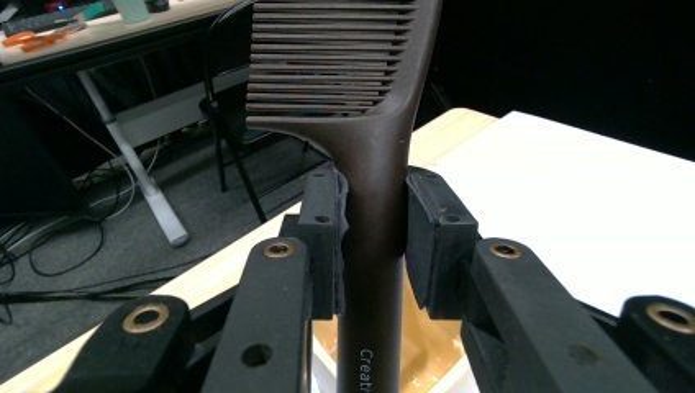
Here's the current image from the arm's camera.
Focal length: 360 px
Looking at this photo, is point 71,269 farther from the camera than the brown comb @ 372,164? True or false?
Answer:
True.
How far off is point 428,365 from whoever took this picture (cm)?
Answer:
26.5 centimeters.
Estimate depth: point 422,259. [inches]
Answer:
3.4 inches.
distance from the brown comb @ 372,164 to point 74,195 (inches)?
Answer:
61.9 inches.
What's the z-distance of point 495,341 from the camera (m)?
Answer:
0.068 meters.
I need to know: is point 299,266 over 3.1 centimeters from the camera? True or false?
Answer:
True.
